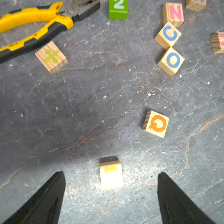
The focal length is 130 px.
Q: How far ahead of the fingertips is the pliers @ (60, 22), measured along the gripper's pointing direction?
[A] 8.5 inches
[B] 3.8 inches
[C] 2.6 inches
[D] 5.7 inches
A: [D]
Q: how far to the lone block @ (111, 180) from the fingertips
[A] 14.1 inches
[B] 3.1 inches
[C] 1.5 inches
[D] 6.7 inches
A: [B]
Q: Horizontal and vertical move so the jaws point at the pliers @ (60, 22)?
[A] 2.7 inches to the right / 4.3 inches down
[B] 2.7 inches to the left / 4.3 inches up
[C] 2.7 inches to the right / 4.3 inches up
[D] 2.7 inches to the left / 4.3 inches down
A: [B]
